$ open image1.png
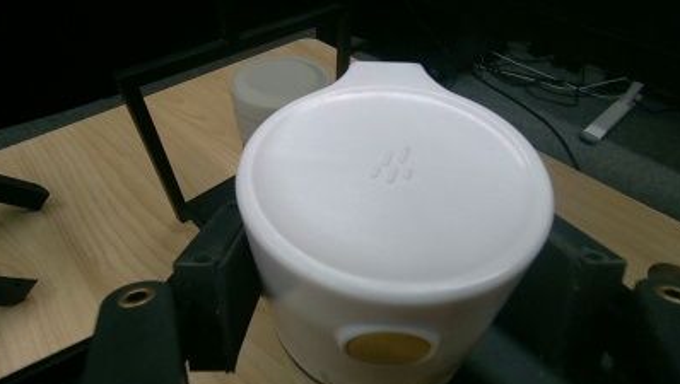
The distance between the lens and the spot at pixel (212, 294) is 0.068 m.
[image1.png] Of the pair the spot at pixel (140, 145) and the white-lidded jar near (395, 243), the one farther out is the spot at pixel (140, 145).
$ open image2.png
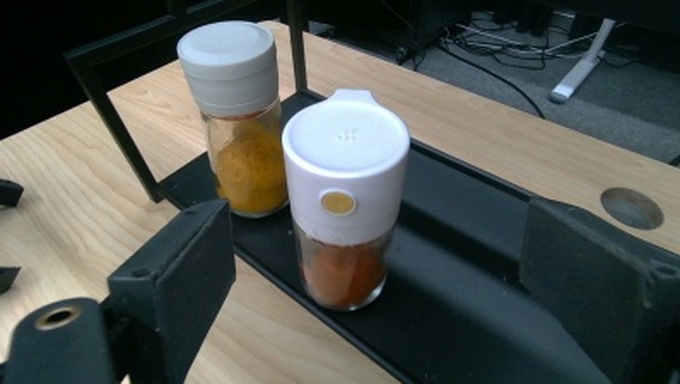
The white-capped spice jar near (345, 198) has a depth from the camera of 0.162 m.
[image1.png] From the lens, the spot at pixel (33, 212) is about 0.325 m away.
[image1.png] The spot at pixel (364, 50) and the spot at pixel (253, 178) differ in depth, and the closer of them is the spot at pixel (253, 178).
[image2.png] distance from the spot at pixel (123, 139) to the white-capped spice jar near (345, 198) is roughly 0.211 m
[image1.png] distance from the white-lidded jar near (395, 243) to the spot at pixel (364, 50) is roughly 1.947 m
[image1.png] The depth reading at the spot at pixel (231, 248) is 0.072 m.
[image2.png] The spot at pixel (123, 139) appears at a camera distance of 0.283 m.
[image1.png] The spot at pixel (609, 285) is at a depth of 0.068 m.
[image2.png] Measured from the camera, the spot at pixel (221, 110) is 0.225 m away.
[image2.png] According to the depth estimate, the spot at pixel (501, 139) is 0.396 m from the camera.
